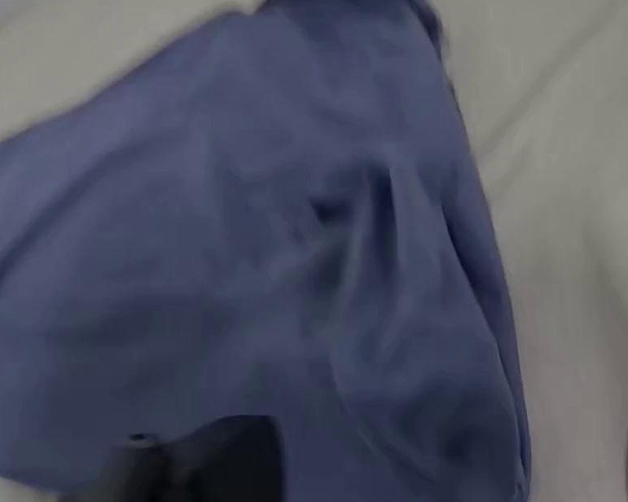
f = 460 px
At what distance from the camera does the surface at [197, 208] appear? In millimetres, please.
282 millimetres.
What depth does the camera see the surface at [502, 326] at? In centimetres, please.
17.3 centimetres.
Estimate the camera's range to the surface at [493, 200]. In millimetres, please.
217 millimetres.
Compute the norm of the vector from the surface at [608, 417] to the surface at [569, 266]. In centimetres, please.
7.1 centimetres.
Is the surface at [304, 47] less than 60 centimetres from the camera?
Yes.
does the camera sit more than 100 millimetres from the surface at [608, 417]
Yes.
